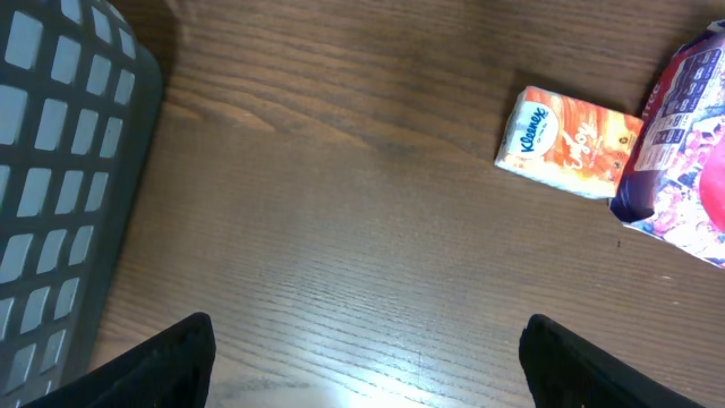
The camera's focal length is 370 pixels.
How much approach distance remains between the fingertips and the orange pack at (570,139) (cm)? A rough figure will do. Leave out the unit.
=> 15
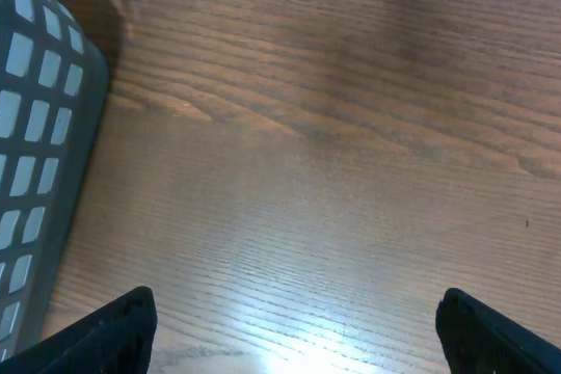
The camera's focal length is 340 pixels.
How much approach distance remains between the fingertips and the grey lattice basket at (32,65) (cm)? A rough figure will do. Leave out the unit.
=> 14
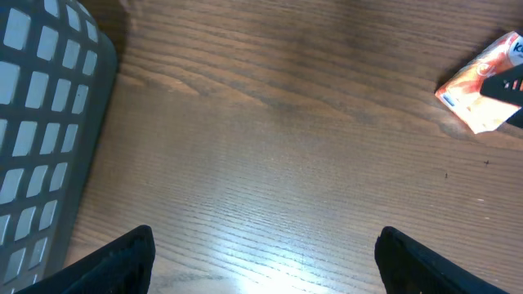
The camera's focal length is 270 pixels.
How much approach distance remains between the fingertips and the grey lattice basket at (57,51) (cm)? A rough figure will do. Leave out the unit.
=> 14
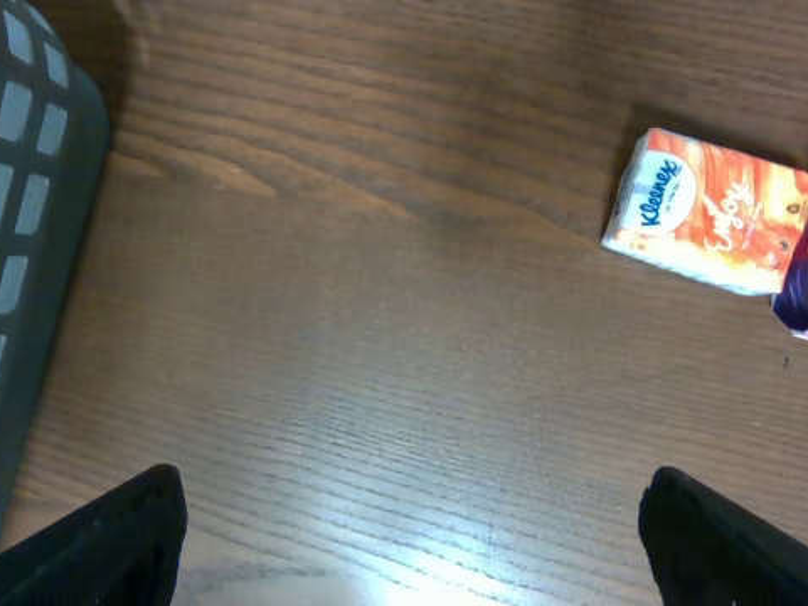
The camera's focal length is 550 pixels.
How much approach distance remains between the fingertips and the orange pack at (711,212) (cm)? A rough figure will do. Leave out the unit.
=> 15
